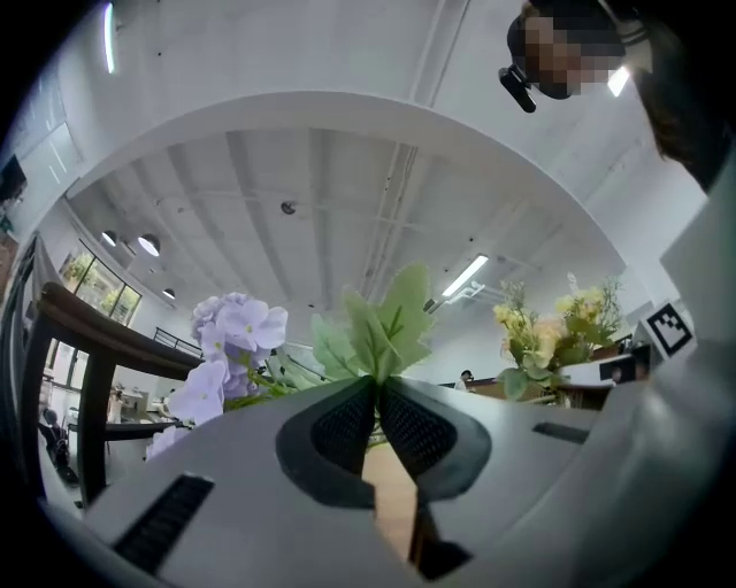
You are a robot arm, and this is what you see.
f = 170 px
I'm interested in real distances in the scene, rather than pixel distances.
The straight-line distance between the point at (345, 273) and the point at (449, 320) is 3.4 m.
The straight-line distance between the point at (229, 231) and the point at (355, 168) is 3.2 m.
The straight-line distance between the point at (490, 343) and the point at (404, 262) is 2.8 m.
